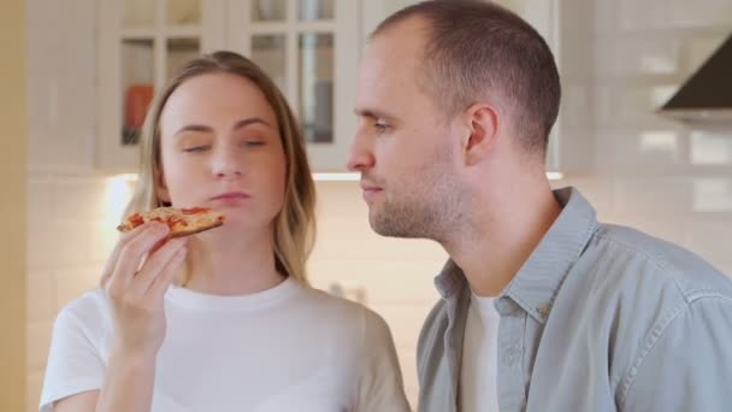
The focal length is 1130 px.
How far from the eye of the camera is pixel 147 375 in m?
1.63

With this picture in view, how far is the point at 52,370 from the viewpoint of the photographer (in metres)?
1.72

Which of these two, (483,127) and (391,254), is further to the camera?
(391,254)

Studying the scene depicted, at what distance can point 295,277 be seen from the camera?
1.90 m

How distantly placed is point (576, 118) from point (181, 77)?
48.3 inches

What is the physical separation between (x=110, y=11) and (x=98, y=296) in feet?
4.07

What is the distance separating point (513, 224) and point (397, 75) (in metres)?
0.27

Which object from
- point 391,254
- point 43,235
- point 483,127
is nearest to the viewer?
point 483,127

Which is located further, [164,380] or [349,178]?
[349,178]

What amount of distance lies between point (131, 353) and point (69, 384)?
5.1 inches

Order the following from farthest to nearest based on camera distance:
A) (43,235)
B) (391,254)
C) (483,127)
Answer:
(391,254)
(43,235)
(483,127)

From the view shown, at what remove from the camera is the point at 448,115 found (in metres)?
1.62

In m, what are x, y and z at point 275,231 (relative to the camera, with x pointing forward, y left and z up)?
(1.89, 0.15, -0.04)

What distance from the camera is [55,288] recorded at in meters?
2.60

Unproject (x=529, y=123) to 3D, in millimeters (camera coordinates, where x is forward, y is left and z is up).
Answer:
(1639, -236, 119)

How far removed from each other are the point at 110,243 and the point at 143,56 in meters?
0.49

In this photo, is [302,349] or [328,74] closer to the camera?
[302,349]

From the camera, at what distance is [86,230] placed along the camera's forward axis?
9.02 feet

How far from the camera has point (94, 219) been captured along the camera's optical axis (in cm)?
280

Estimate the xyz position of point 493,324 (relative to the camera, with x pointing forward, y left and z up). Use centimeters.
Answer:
(167, -19, -17)

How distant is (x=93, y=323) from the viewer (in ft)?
5.75

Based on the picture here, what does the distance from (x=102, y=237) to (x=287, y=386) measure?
1.25 meters

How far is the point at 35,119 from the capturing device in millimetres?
2482
